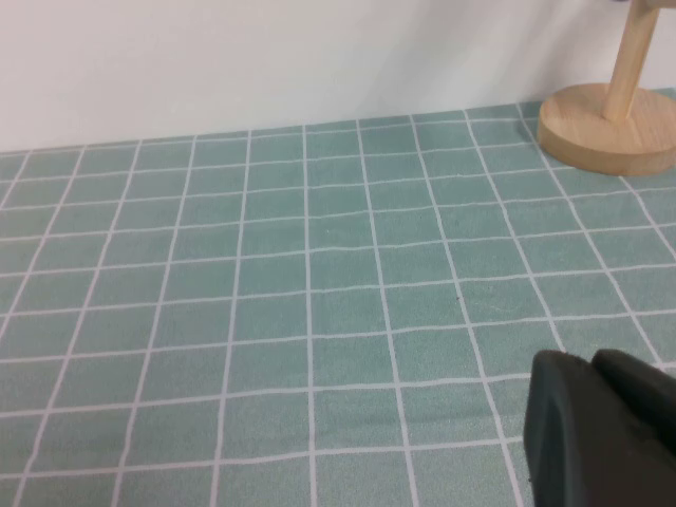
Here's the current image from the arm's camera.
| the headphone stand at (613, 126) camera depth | 537 millimetres |
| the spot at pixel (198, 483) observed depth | 338 millimetres |
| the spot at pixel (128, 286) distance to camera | 456 millimetres |
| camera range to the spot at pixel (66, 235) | 513 millimetres |
